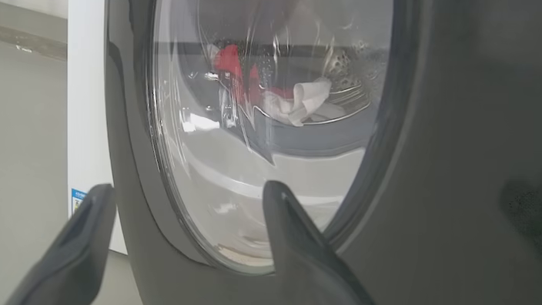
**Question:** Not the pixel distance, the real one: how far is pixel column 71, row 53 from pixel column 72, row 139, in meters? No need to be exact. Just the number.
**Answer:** 0.14

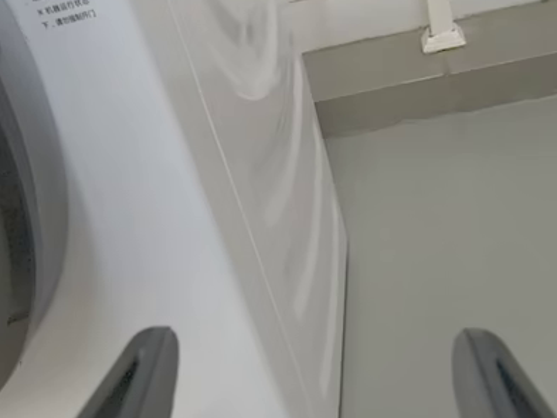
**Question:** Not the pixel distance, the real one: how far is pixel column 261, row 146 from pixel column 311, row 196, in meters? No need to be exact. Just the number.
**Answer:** 0.16

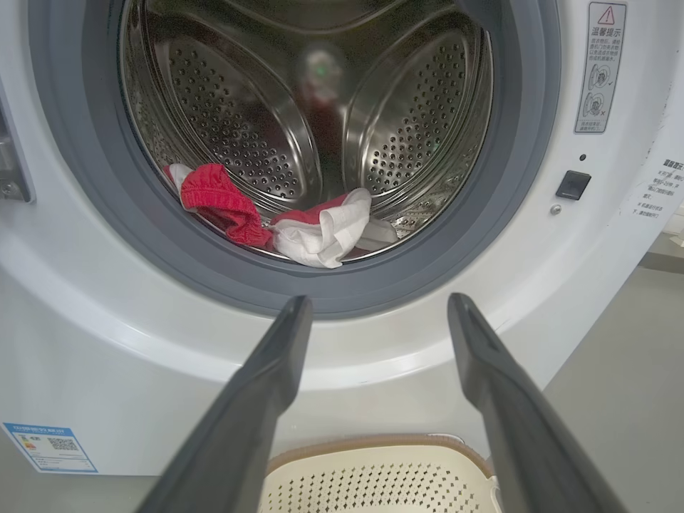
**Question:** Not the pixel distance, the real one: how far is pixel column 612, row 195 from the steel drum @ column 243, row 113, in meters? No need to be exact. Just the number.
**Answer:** 0.45

